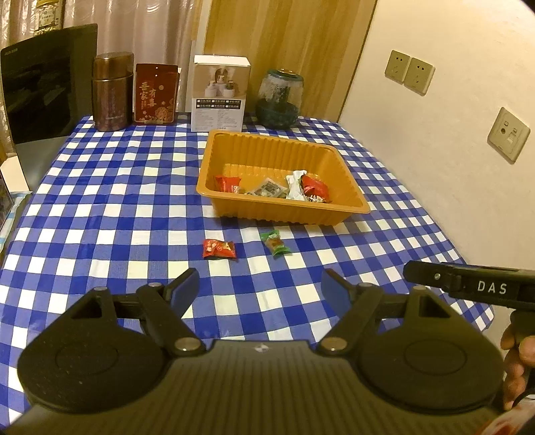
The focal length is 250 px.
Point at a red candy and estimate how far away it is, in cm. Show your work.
Position in the image: (212, 248)
Opposite edges: (203, 248), (234, 248)
Span in pixels = 234 - 203 = 31 px
Real span ~ 4.3 cm
Distance = focal length * real span / span in pixels = 250 * 4.3 / 31 = 34.7 cm
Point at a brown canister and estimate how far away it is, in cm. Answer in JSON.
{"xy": [112, 68], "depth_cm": 43.3}
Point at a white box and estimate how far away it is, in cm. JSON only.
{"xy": [220, 77], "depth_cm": 51.1}
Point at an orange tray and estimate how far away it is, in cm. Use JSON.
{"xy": [253, 157], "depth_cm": 50.5}
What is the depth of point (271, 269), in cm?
33.5
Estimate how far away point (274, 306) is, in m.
0.293
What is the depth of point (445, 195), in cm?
47.1
